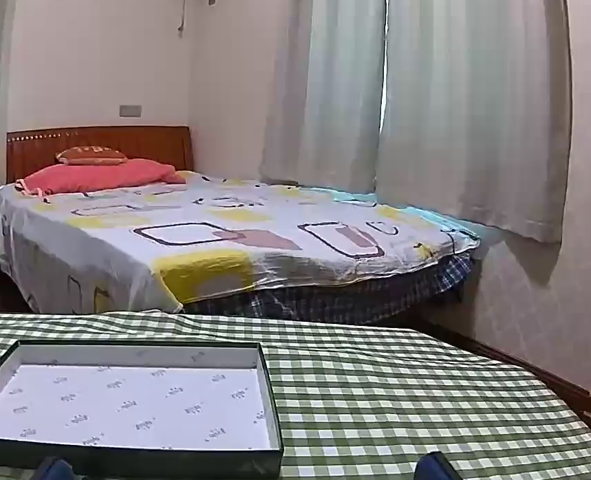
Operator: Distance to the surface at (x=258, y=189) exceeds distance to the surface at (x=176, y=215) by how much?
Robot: About 0.95 m.
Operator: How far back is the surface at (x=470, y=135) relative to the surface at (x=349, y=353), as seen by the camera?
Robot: About 1.03 m.
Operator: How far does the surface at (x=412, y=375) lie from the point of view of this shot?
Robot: Somewhere near 0.55 m.
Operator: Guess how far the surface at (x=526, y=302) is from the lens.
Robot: I'd say 1.59 m.
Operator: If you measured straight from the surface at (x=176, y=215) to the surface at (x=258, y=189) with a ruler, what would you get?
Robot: approx 0.98 m
